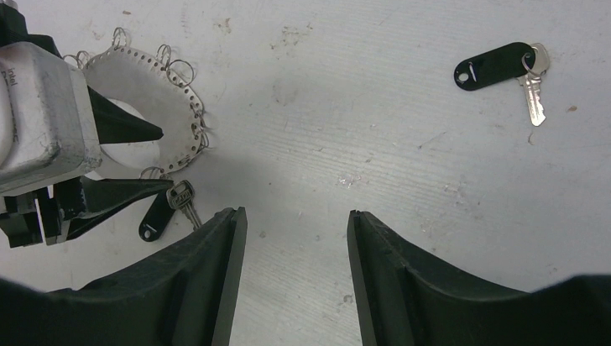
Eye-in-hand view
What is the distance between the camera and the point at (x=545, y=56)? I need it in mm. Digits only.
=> 228
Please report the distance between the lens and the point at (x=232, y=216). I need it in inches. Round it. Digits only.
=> 5
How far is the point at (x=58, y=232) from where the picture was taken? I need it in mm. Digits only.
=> 202
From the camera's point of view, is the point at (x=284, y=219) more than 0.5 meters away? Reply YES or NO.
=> NO.
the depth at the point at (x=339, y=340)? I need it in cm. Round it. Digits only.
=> 25
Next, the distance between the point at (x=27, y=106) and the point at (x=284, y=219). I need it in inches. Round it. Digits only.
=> 7
